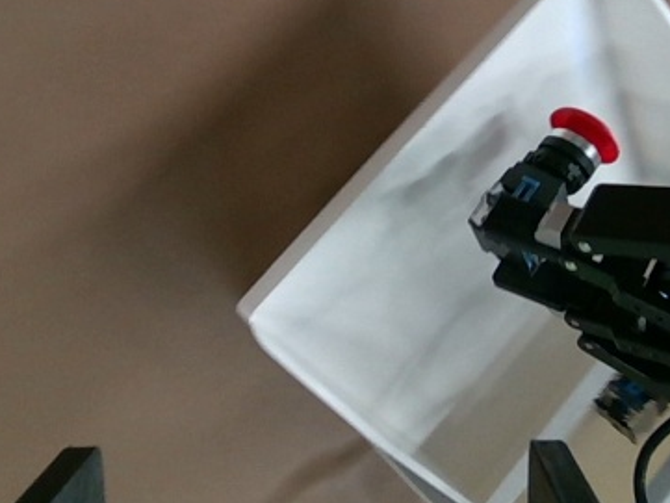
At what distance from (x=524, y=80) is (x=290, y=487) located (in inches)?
19.60

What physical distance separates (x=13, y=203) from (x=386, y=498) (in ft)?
1.983

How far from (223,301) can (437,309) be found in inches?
6.97

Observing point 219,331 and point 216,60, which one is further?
point 219,331

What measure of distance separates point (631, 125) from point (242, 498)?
1.549ft

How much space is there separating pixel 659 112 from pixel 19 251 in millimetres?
379

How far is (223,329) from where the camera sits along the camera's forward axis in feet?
1.800

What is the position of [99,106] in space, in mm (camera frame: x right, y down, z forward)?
(-130, -80, 396)

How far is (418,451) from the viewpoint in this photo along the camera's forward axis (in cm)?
46.9

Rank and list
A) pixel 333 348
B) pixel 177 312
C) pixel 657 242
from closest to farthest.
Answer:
pixel 657 242 → pixel 333 348 → pixel 177 312

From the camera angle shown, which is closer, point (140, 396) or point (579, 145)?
point (579, 145)

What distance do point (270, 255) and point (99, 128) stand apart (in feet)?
0.567

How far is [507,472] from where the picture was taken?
0.441 m

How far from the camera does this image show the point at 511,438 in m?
0.457

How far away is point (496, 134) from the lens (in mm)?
371

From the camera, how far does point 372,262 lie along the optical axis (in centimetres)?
36.6

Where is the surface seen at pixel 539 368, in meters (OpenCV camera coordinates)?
(0.135, 0.077, 0.479)

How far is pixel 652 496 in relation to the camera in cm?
40.5

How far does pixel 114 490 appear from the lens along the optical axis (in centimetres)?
56.9

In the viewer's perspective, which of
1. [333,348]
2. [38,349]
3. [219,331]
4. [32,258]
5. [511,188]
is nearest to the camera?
[511,188]

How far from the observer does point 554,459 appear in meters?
0.140

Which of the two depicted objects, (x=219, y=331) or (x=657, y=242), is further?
(x=219, y=331)

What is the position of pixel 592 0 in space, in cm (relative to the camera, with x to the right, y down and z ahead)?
(13.2, -12.8, 35.2)
